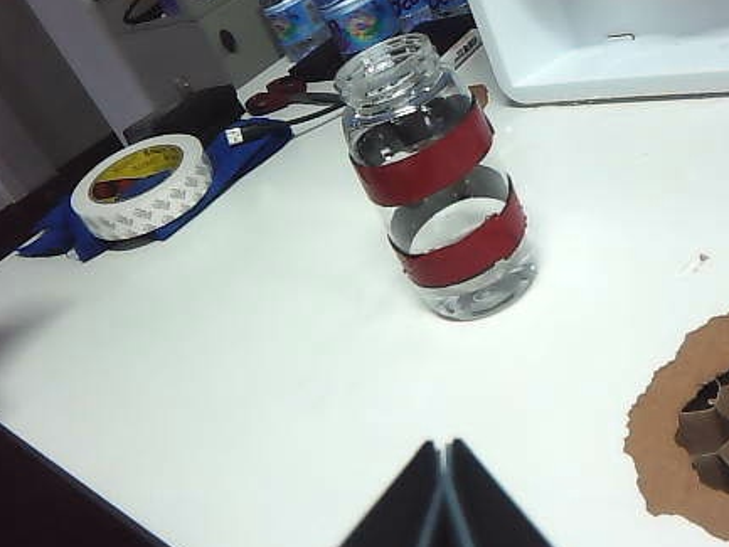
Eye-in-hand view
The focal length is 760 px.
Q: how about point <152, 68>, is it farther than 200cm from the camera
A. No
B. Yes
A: B
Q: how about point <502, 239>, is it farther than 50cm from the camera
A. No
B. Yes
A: A
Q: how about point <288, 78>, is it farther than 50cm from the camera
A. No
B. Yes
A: B
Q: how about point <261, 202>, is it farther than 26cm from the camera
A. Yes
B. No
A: A
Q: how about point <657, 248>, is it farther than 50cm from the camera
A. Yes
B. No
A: B
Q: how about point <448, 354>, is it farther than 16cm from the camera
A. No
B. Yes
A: B
